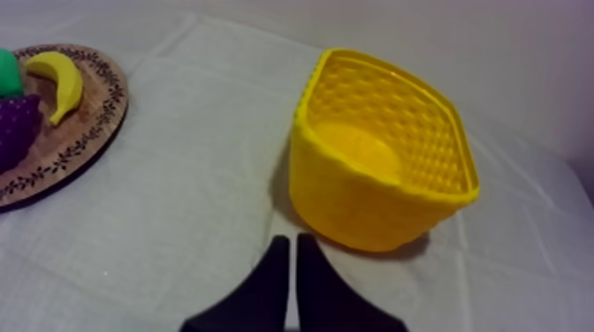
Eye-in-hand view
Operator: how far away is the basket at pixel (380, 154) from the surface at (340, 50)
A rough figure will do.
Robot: 14 centimeters
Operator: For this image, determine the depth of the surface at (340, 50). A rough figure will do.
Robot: 38 centimeters
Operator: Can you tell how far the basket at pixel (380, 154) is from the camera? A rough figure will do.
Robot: 44 centimeters
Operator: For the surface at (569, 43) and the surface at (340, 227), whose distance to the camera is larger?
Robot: The surface at (569, 43)
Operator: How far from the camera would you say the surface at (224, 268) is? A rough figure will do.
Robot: 27 centimeters
